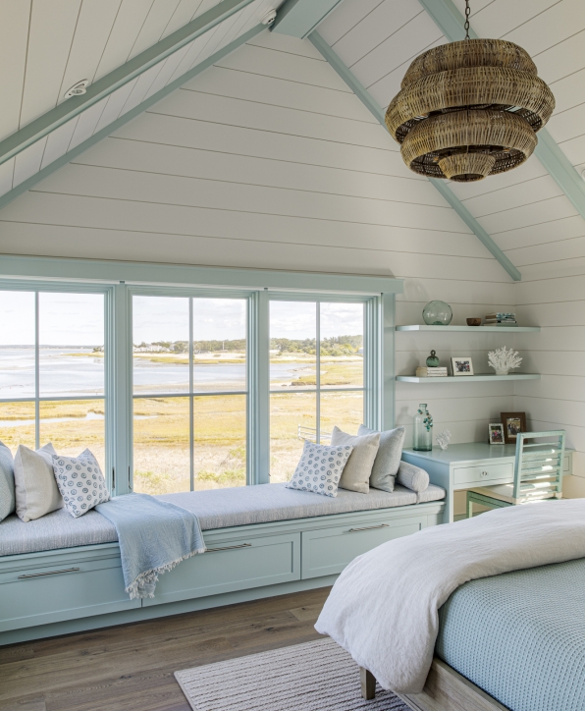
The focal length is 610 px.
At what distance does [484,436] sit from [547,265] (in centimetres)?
135

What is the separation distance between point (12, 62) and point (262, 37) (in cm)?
260

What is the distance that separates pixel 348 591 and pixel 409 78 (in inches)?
73.7

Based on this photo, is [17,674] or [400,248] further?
[400,248]

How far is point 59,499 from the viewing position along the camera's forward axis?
3166 mm

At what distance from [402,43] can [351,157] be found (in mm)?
788

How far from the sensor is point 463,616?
2008 mm

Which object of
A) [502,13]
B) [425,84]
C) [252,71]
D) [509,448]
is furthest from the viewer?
[509,448]

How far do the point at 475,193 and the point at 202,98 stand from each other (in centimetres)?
192

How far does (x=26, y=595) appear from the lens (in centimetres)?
284

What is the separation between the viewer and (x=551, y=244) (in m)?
4.21

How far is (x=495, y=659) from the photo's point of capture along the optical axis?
6.11 feet

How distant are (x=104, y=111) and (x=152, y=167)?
615 millimetres

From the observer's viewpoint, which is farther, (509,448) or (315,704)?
(509,448)

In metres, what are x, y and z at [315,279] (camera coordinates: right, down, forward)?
(0.15, -0.49, 3.95)

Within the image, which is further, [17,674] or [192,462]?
[192,462]

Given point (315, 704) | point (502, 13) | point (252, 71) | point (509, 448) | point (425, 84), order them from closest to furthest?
1. point (425, 84)
2. point (315, 704)
3. point (502, 13)
4. point (252, 71)
5. point (509, 448)

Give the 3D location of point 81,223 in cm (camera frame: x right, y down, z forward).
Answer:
(-118, -74, 340)

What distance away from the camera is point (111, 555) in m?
2.99

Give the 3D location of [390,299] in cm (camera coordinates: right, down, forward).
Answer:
(68, -39, 426)

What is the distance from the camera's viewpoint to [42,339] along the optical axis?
344 centimetres

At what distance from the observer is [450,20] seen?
3.12 metres

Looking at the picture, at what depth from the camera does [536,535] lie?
2.38 meters
